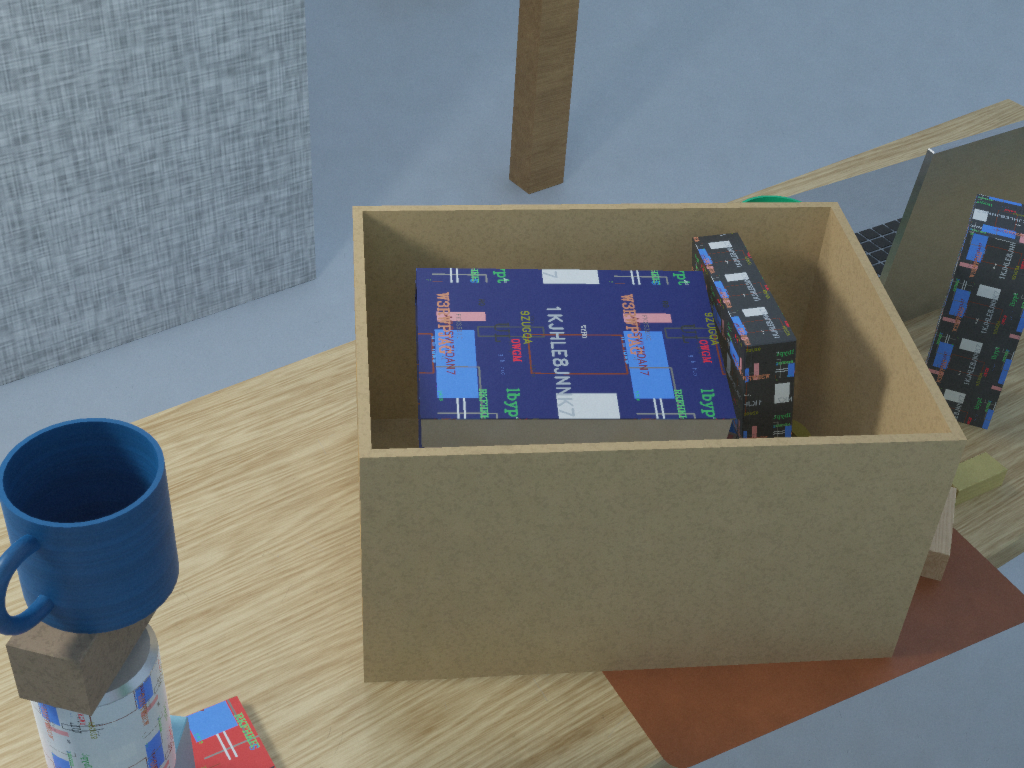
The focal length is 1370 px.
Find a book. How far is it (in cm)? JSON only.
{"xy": [567, 357], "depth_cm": 99.6}
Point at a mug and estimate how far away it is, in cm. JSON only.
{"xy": [93, 555], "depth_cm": 69.3}
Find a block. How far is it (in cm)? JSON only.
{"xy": [977, 477], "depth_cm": 118.3}
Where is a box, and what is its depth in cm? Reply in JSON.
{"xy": [981, 312], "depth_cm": 119.9}
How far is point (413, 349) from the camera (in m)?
1.181
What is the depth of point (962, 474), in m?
1.185
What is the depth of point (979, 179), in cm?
128.7
